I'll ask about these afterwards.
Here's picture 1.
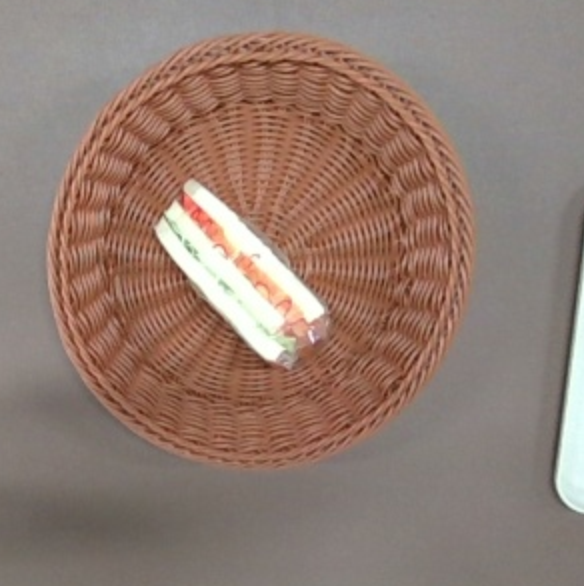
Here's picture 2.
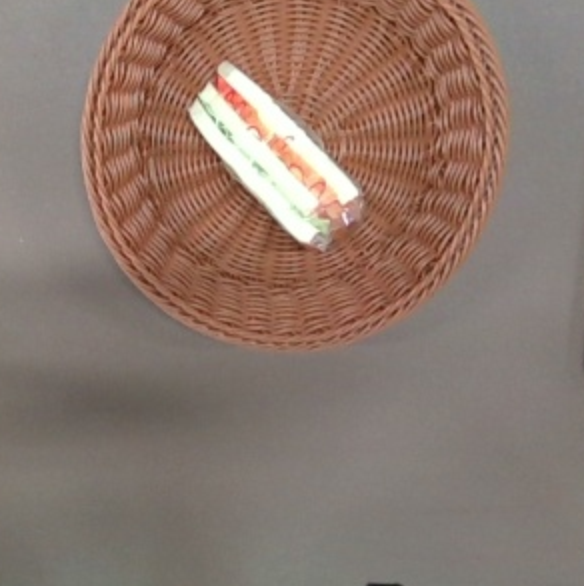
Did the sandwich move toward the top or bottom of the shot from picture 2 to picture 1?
Bottom.
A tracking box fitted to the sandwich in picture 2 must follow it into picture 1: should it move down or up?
Down.
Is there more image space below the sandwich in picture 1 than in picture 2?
No.
